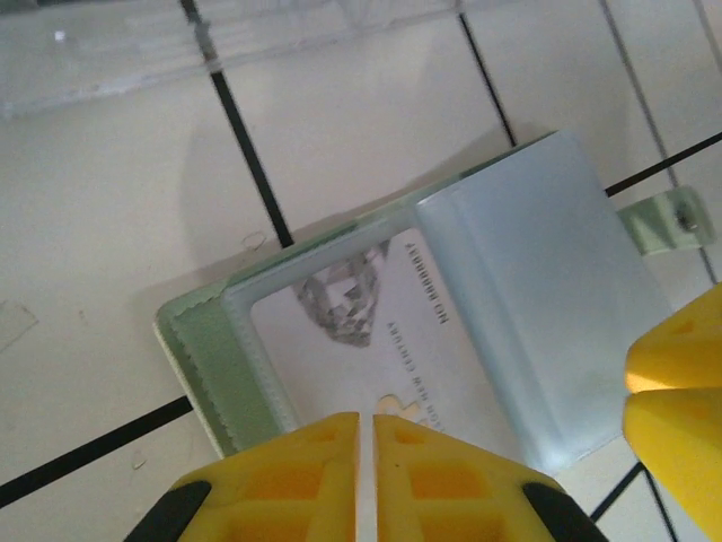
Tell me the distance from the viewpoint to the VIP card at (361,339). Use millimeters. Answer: roughly 116 mm
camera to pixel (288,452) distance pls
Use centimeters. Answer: roughly 7 cm
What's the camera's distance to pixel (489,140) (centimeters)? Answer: roughly 16 cm
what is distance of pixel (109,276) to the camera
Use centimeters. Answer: roughly 10 cm
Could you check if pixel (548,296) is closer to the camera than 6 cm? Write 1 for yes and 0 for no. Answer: 0
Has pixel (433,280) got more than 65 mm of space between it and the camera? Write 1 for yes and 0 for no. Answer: 1
